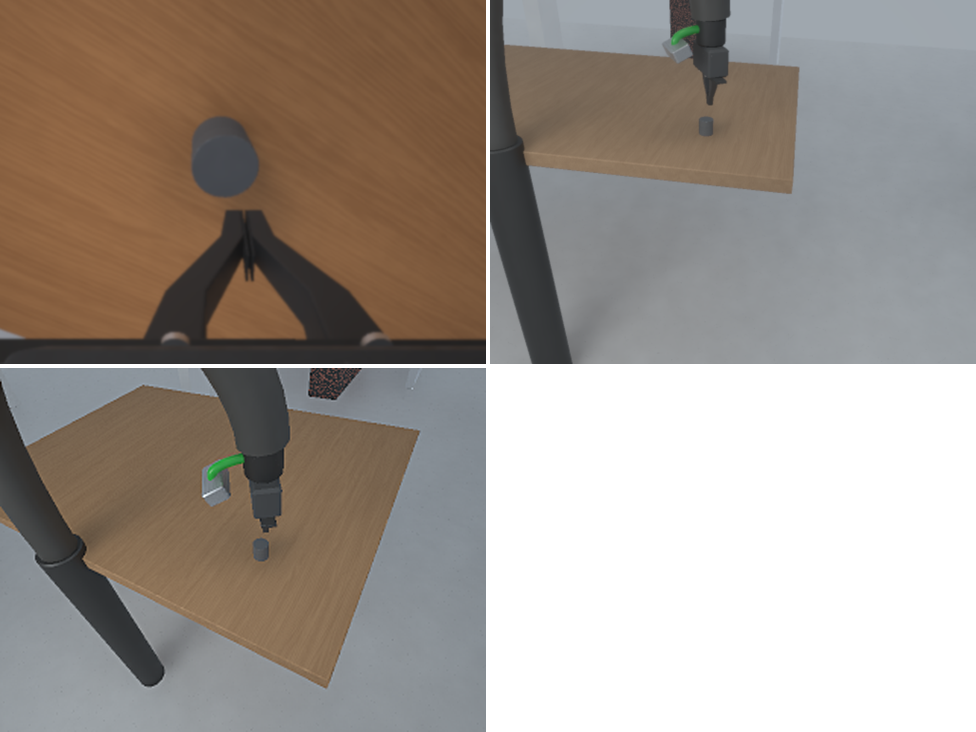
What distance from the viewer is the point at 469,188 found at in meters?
0.211

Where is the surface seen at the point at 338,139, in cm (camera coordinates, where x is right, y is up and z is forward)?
(5.0, 2.3, 18.6)

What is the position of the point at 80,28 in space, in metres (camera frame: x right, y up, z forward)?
(-0.073, 0.069, 0.145)

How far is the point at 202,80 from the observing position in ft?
0.532

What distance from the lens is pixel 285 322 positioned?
0.789 ft

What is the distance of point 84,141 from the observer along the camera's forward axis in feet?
0.545

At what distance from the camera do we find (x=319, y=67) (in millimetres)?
168

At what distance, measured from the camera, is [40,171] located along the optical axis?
0.556ft

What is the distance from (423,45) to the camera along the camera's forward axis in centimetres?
17.1

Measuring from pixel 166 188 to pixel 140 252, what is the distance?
0.151ft

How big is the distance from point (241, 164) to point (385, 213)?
110mm

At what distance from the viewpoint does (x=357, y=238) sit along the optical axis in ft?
0.711

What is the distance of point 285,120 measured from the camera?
177 mm

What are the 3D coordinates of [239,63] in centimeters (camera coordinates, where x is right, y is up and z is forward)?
(-0.2, 5.7, 16.2)
